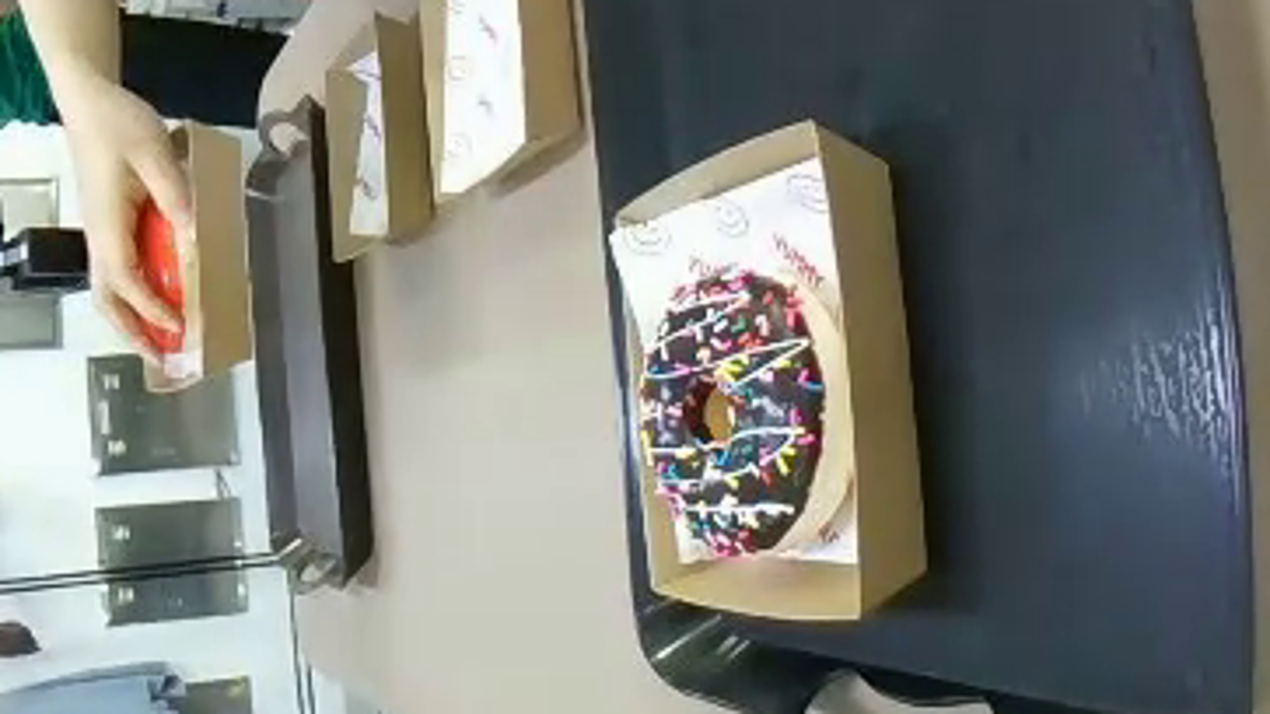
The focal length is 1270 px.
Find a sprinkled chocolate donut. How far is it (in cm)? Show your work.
Position in the image: (729, 365)
Opposite edges: (732, 271), (732, 554)
Apparent size = 554 − 271 = 283 px
True size ≈ 9.0 cm
Distance = focal length × true size ÷ apparent size = 1270 × 9.0 ÷ 283 = 40.4 cm
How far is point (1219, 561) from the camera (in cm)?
26.6
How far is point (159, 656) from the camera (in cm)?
448.2
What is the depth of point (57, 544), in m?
4.40
